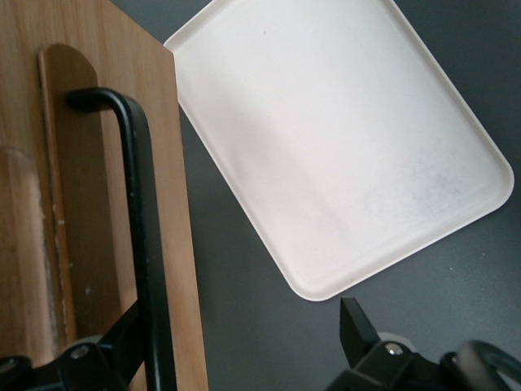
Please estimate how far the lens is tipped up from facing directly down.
15°

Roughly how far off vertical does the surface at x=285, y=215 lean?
90°

